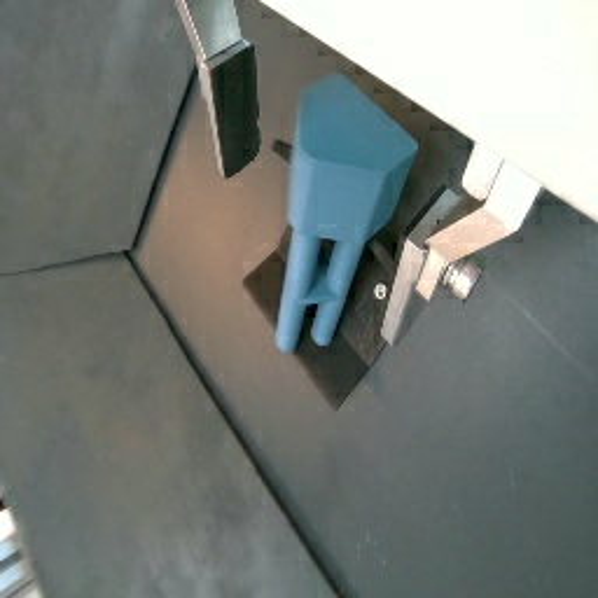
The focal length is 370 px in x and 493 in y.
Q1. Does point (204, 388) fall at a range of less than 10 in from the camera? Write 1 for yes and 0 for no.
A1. 0

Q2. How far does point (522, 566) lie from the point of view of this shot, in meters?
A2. 0.264 m

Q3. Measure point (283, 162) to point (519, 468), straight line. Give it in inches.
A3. 10.5 in

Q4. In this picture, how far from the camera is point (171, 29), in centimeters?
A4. 36.5 cm

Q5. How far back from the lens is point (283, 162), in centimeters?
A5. 34.2 cm

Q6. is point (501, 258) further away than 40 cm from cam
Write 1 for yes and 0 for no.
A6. 0

